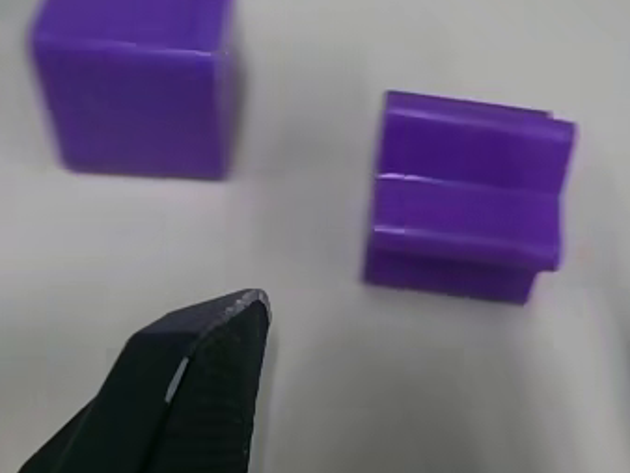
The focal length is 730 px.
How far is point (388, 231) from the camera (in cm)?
11.5
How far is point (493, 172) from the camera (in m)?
0.12
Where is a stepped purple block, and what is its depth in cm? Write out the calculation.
Pixel: (468, 174)
Edge pixels: (457, 295), (483, 105)
Apparent size = sqrt((483 - 457)^2 + (295 - 105)^2) = 192 px
True size: about 3.3 cm
Distance from the camera = focal length * true size / apparent size = 730 * 3.3 / 192 = 12.5 cm
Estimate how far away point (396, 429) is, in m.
0.11
